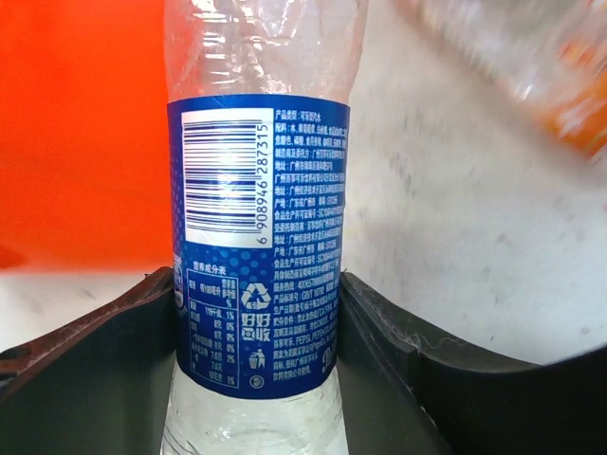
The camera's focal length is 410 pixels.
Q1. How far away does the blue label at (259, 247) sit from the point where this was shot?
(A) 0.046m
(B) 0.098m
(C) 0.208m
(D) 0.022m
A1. (B)

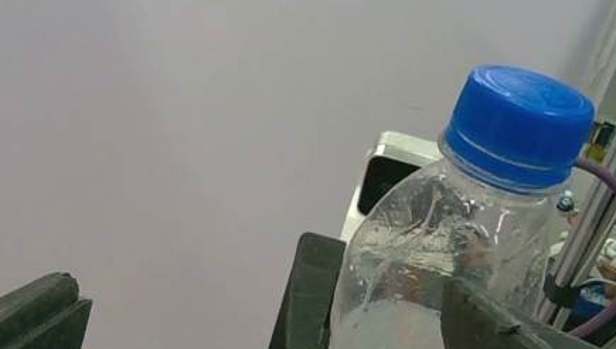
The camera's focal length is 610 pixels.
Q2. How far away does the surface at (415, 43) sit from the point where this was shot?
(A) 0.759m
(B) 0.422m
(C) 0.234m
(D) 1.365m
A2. (A)

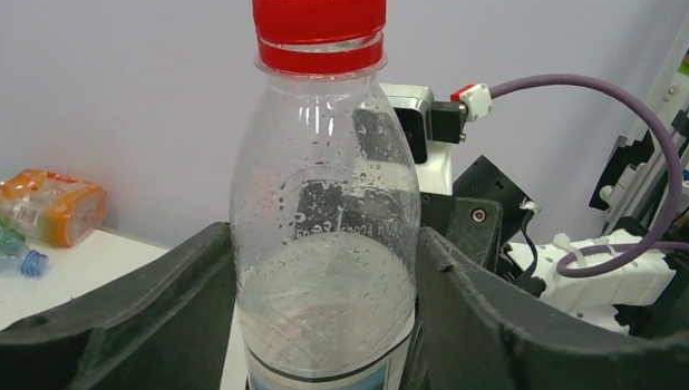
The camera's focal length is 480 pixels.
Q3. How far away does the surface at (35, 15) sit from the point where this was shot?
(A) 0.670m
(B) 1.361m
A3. (A)

